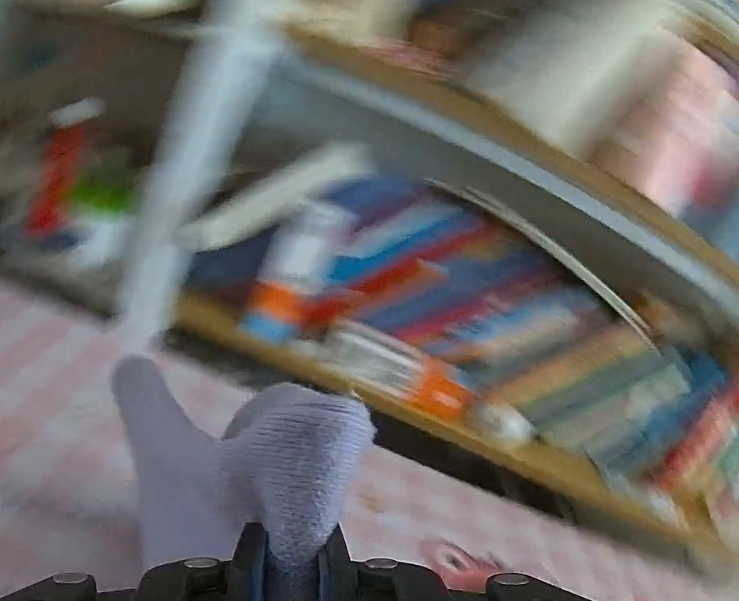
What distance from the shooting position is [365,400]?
1.927 ft

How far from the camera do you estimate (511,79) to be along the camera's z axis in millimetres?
505

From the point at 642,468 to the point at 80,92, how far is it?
36.14 inches

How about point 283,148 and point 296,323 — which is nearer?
point 296,323

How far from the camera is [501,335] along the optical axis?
63.7cm

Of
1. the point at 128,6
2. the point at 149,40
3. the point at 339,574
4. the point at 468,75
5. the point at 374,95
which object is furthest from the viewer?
the point at 149,40

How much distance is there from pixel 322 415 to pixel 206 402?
39.4 cm

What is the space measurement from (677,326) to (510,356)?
0.742ft

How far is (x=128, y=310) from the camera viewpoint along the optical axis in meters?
0.544

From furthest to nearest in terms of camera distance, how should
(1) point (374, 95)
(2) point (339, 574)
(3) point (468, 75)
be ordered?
(1) point (374, 95), (3) point (468, 75), (2) point (339, 574)

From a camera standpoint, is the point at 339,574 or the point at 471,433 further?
the point at 471,433

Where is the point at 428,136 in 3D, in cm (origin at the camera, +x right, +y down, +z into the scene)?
(7.9, -21.3, 75.9)

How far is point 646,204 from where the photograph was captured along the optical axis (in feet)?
1.724

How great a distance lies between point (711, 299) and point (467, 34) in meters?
0.497

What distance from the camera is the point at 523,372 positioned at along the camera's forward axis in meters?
0.648

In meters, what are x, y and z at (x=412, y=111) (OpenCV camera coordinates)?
(0.049, -0.204, 0.625)

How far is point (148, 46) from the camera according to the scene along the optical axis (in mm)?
767

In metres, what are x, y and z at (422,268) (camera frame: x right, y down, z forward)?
(0.055, -0.034, 0.620)

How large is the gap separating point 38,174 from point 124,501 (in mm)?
504

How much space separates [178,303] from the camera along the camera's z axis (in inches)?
22.88

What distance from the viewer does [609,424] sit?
0.660m

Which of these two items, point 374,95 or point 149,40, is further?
point 149,40

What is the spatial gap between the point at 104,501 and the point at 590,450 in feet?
1.801
